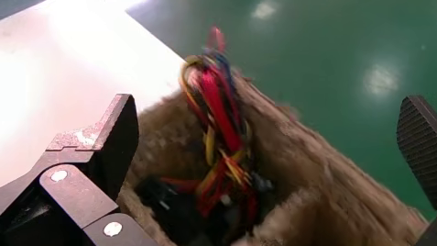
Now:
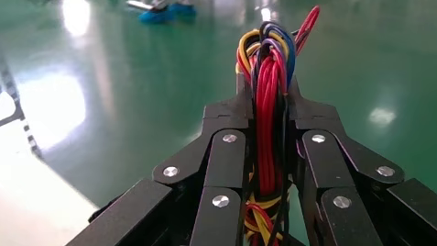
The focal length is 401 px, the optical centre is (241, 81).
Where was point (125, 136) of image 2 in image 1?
[193, 2]
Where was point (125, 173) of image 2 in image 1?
[194, 37]
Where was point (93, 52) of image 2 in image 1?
out of view
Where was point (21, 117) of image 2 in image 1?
out of view
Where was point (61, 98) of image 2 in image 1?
out of view
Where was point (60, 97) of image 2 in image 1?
out of view
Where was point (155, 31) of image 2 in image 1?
out of view
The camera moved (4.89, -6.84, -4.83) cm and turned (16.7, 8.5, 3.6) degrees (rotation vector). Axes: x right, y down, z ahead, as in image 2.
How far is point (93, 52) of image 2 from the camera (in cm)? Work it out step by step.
Same point in image 1: out of view, so can't triangulate
Depth by eye ≈ 309.4 cm
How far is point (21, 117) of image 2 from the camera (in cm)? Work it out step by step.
Same point in image 1: out of view, so can't triangulate
Depth by eye ≈ 157.5 cm
